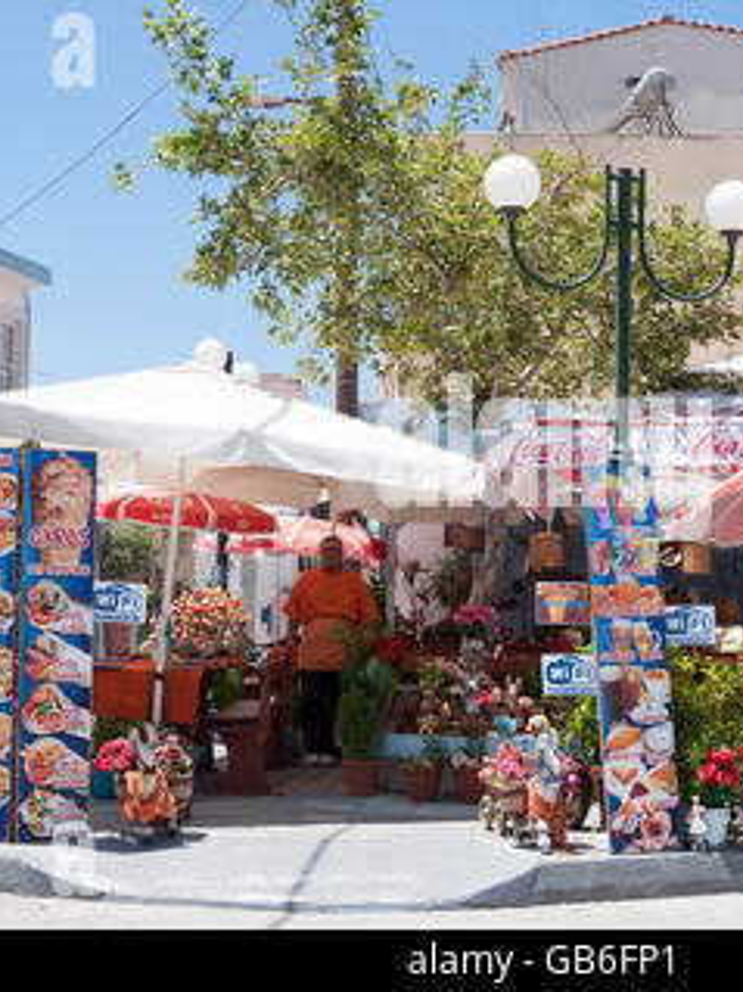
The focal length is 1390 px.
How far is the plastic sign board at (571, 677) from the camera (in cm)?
796.1
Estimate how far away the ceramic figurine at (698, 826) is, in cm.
763.7
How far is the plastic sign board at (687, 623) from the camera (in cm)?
821.1
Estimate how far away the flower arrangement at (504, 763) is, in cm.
796.9
